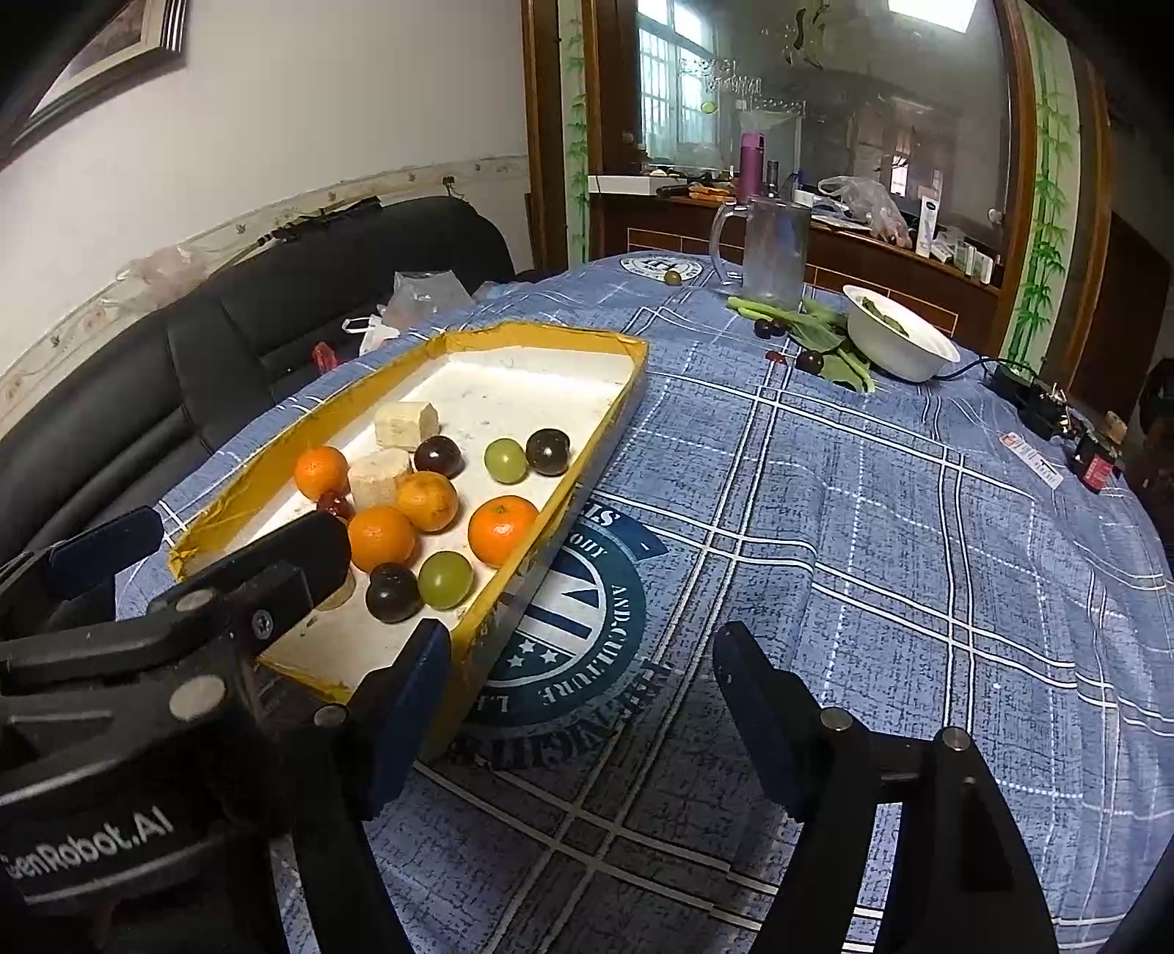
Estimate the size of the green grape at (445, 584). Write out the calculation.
Real size ≈ 2.5 cm
Opposite edges: (445, 551), (445, 609)
Apparent size = 609 - 551 = 58 px
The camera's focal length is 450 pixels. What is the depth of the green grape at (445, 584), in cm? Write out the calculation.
Distance from the camera = focal length * real size / apparent size = 450 * 2.5 / 58 = 19.4 cm
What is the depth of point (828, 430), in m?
0.29
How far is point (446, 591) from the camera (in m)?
0.18
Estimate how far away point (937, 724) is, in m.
0.14
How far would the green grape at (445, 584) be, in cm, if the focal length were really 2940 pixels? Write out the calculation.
Distance from the camera = focal length * real size / apparent size = 2940 * 2.5 / 58 = 126.7 cm
